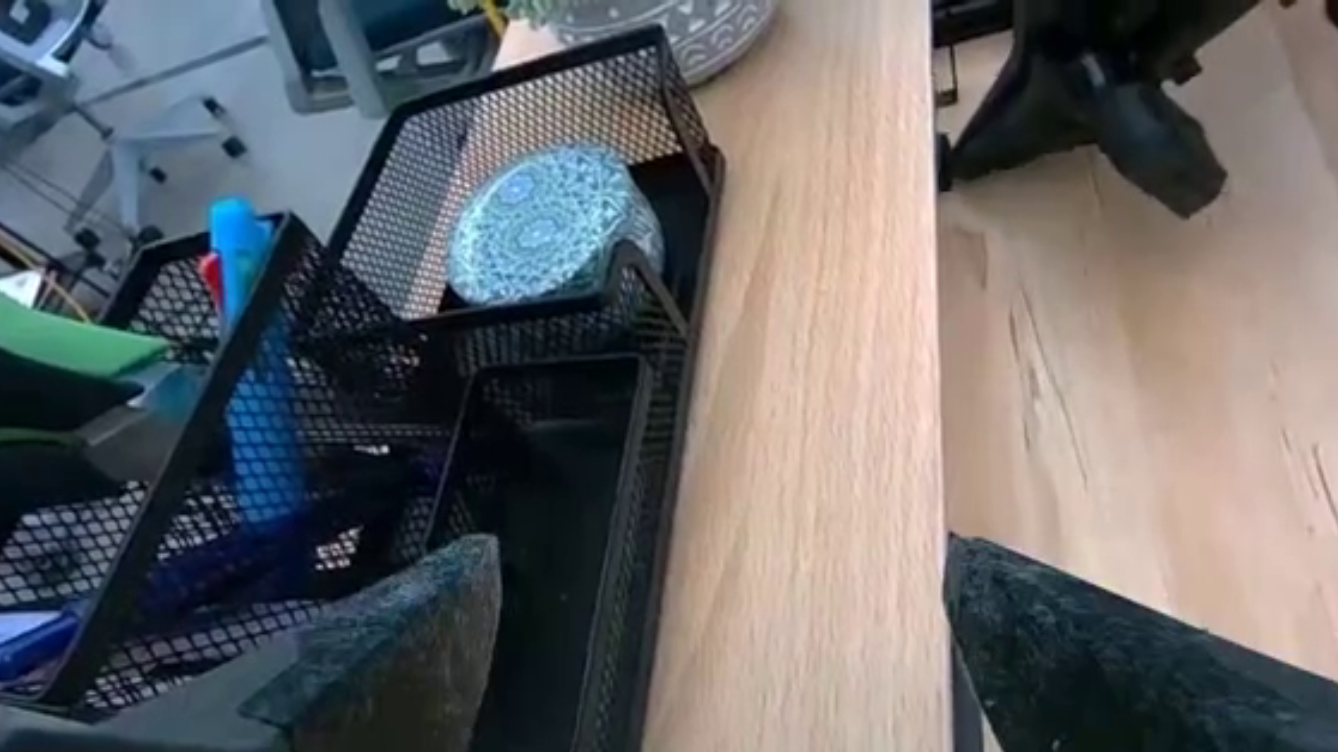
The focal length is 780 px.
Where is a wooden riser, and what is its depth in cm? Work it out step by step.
Position in the image: (810, 482)
Edge pixels: (690, 431), (941, 431)
Apparent span = 941 - 690 = 251 px
True span ~ 6.6 cm
Depth = focal length * true span / apparent span = 780 * 6.6 / 251 = 20.5 cm
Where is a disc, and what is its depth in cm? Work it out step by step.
Position in the image: (554, 221)
Edge pixels: (449, 240), (649, 203)
Apparent span = sqrt((649 - 449)**2 + (240 - 203)**2) = 203 px
True span ~ 6.1 cm
Depth = focal length * true span / apparent span = 780 * 6.1 / 203 = 23.4 cm
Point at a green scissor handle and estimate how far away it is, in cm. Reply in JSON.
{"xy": [20, 360], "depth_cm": 14.2}
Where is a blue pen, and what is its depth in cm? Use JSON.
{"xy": [259, 408], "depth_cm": 15.8}
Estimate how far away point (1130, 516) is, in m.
0.300
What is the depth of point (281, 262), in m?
0.159
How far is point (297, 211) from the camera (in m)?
2.165
